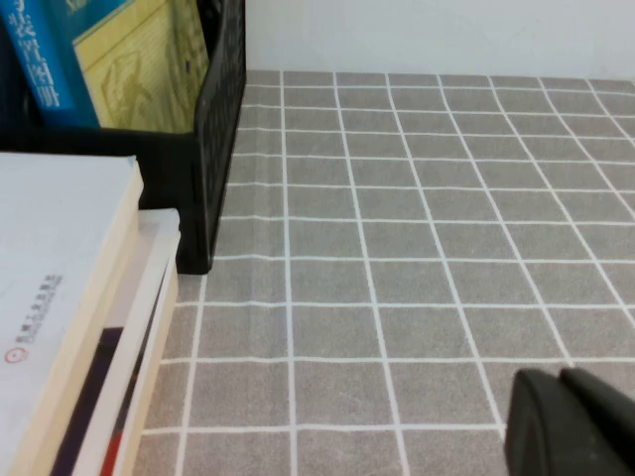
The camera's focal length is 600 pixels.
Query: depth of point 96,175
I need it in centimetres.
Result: It's 27.9 centimetres away.
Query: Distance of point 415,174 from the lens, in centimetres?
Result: I'd say 46.0 centimetres.
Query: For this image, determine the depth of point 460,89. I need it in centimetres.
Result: Maybe 57.3 centimetres.
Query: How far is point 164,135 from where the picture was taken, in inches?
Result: Approximately 11.8 inches.
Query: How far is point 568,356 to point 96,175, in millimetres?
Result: Straight line: 262 millimetres.
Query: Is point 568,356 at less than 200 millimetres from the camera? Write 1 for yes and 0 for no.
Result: 0
